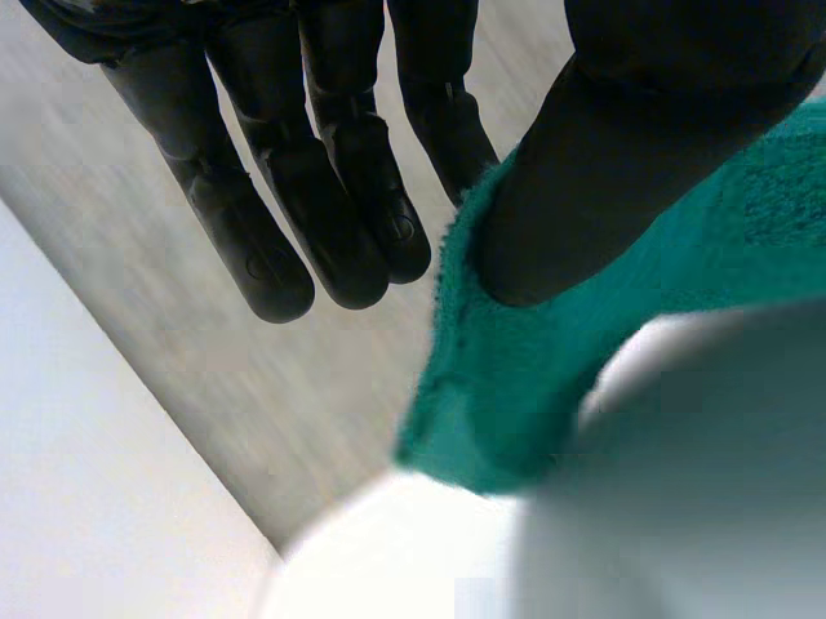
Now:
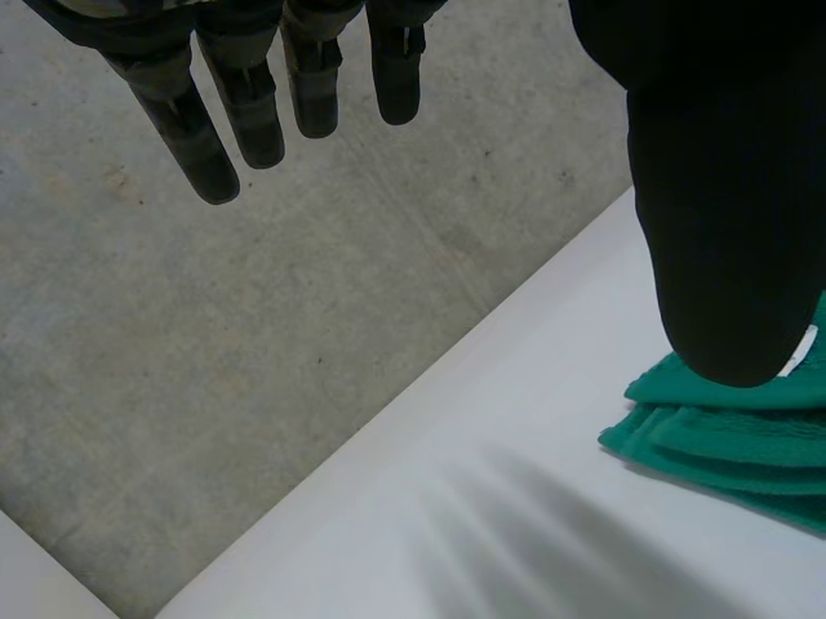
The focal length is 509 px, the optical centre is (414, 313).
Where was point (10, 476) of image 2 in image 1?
[184, 397]
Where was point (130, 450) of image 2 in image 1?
[284, 388]
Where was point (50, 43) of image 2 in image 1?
out of view
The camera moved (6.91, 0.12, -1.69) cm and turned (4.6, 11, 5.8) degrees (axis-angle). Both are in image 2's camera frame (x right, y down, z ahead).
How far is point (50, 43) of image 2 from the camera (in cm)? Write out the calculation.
In image 1: out of view, so can't triangulate
Estimated depth ≈ 55.3 cm
